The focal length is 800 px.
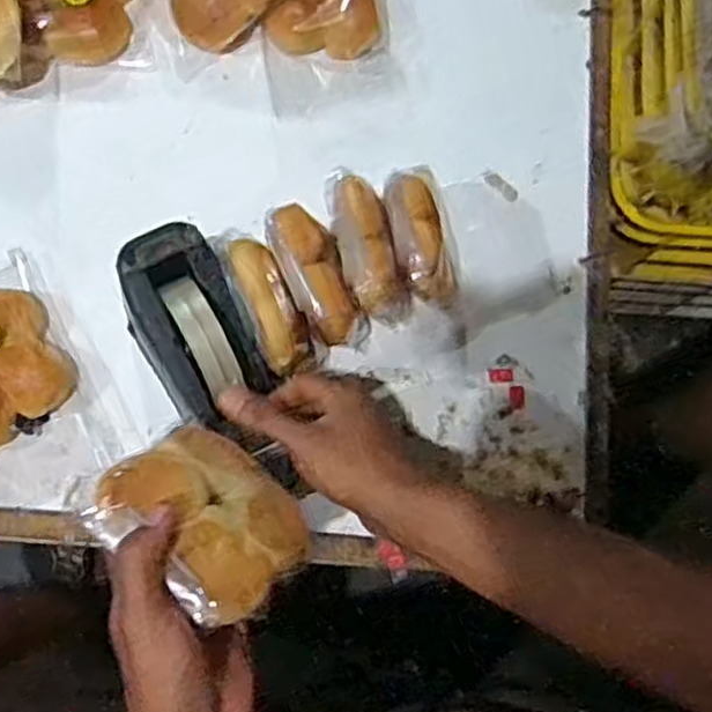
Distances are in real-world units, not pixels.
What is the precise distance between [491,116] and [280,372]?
319mm

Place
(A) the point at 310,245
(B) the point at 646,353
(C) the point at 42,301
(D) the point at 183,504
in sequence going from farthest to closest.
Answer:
(B) the point at 646,353
(C) the point at 42,301
(A) the point at 310,245
(D) the point at 183,504

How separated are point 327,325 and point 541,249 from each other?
0.233 meters

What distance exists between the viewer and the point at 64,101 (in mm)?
685

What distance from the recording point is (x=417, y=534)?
46.5 cm

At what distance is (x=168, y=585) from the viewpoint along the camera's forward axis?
0.379m

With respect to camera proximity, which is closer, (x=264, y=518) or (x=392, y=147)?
(x=264, y=518)

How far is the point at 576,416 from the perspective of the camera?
671 millimetres

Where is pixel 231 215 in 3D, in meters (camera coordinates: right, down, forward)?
(-0.108, -0.120, 0.689)

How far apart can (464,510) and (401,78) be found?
42.1 centimetres

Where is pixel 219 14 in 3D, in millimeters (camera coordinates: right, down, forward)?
(-117, -287, 686)

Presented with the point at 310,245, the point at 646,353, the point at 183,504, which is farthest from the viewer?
the point at 646,353

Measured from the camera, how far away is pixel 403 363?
668 millimetres

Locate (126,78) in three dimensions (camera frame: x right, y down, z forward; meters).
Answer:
(-0.200, -0.240, 0.694)

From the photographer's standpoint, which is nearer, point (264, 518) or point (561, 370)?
point (264, 518)

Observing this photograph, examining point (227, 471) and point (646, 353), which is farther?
point (646, 353)

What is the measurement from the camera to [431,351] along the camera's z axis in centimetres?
67.5

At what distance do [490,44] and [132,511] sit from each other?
0.539m

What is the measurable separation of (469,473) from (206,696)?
0.339m

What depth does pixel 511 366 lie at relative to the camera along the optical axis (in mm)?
679

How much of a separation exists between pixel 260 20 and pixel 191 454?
0.431m

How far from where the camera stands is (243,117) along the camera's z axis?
694 mm

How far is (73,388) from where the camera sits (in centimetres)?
63.3
